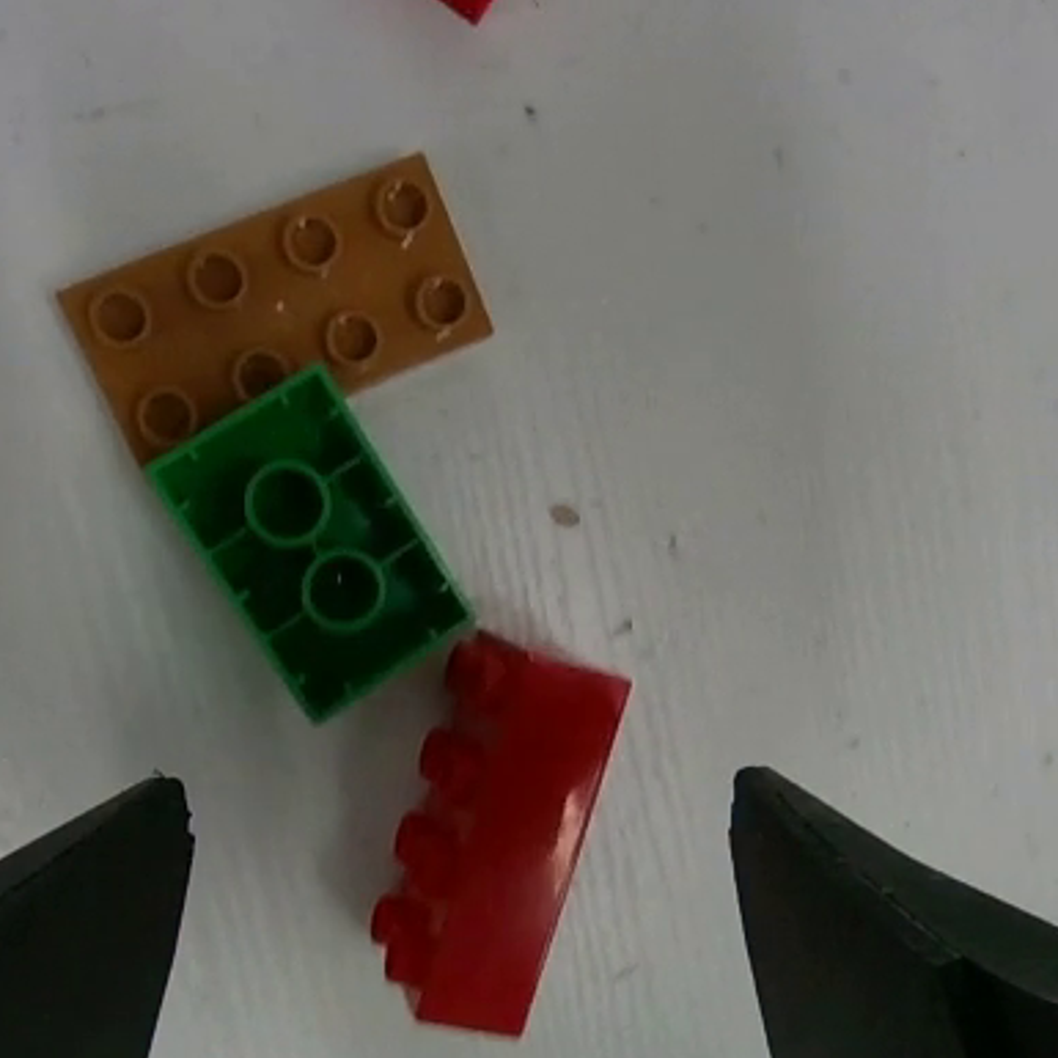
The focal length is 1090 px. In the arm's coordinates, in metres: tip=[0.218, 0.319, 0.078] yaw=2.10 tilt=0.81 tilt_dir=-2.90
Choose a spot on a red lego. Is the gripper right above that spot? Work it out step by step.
Red lego: pixel (487, 850)
Spot straight below the gripper: (387, 734)
Gap right in the image ≈ 0.010 m
Gap up in the image ≈ -0.014 m
Image right, in the arm's axes = (cos(yaw), sin(yaw)) = (cos(2.10), sin(2.10)) = (-0.505, 0.863)
Image up, in the arm's axes = (-sin(yaw), cos(yaw)) = (-0.863, -0.505)
Move = gap right × image right + gap up × image up = 0.010 × (-0.505, 0.863) + (-0.014) × (-0.863, -0.505) = (0.007, 0.016) m
Target = tip + move = (0.218, 0.319) + (0.007, 0.016) = (0.225, 0.335) m
Length of the move = √(0.007² + 0.016²) = 0.017 m
Lined up (within 0.02 m)? 0.017 < 0.02, so yes
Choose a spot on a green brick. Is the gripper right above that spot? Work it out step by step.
Green brick: pixel (281, 493)
Spot straight below the gripper: (387, 734)
Gap right in the image ≈ -0.020 m
Gap up in the image ≈ 0.043 m
Image right, in the arm's axes = (cos(yaw), sin(yaw)) = (cos(2.10), sin(2.10)) = (-0.505, 0.863)
Image up, in the arm's axes = (-sin(yaw), cos(yaw)) = (-0.863, -0.505)
Move = gap right × image right + gap up × image up = -0.020 × (-0.505, 0.863) + 0.043 × (-0.863, -0.505) = (-0.027, -0.039) m
Target = tip + move = (0.218, 0.319) + (-0.027, -0.039) = (0.191, 0.280) m
Length of the move = √((-0.027)² + (-0.039)²) = 0.047 m
Lined up (within 0.02 m)? 0.047 ≥ 0.02, so no
